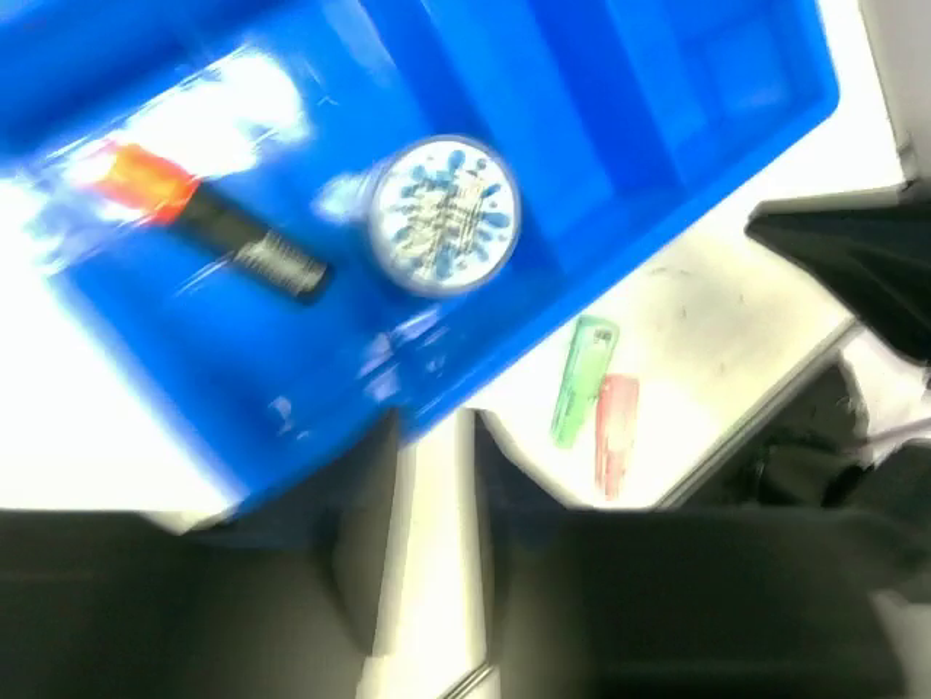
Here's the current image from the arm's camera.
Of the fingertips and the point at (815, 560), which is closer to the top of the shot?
The fingertips are nearer the top of the shot than the point at (815, 560).

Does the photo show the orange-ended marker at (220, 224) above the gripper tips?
Yes.

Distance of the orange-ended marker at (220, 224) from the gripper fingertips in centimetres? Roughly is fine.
About 16 centimetres straight-line.

